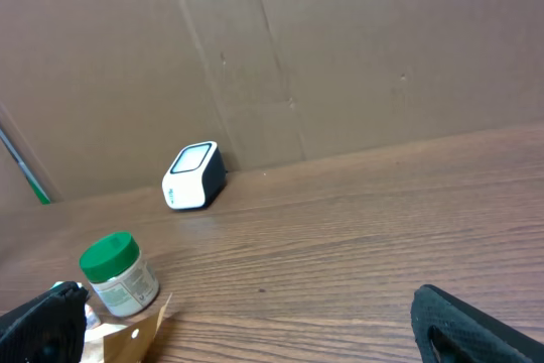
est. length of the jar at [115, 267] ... 9.9 cm.
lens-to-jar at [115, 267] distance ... 36.7 cm.
